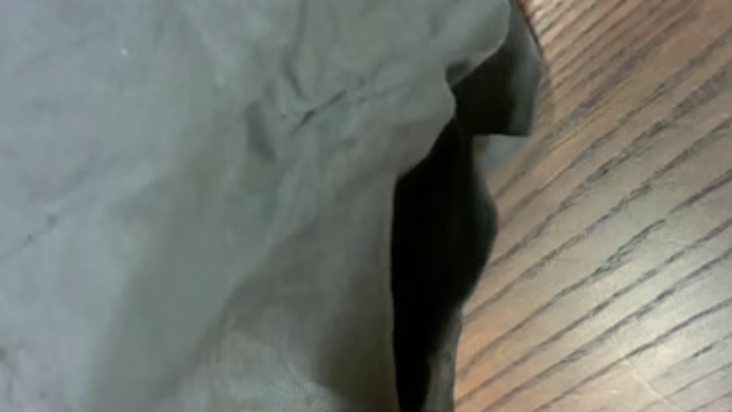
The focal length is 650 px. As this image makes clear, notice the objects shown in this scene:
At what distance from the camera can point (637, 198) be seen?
0.559 feet

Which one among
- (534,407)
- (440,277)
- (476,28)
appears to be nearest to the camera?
(476,28)

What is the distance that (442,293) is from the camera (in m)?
0.188

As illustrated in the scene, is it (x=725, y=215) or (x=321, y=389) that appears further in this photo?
(x=321, y=389)

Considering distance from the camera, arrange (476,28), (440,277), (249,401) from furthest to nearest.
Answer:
(249,401) → (440,277) → (476,28)

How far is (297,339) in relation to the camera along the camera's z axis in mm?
219

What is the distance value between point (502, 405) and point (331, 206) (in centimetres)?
8.9

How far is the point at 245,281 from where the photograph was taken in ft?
0.717

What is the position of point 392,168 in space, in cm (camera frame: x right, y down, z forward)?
(0.8, -1.1, 18.5)

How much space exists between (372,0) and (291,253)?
3.26 inches

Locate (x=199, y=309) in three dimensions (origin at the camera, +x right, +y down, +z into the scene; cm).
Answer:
(-5.8, 3.6, 23.1)

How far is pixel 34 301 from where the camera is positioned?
257 mm

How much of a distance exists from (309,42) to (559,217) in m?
0.085

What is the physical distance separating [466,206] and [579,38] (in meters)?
0.054

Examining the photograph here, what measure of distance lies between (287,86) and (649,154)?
0.330 ft

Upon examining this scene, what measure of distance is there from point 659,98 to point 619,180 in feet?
0.078

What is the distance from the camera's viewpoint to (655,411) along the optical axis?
196 mm

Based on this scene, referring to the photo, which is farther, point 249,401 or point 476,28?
point 249,401

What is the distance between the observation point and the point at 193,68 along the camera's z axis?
0.192 metres

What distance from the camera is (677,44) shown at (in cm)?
15.2

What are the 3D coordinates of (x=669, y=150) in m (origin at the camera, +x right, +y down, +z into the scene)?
(0.079, -0.014, 0.163)

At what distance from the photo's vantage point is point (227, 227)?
0.700 feet

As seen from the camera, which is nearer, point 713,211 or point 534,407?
point 713,211
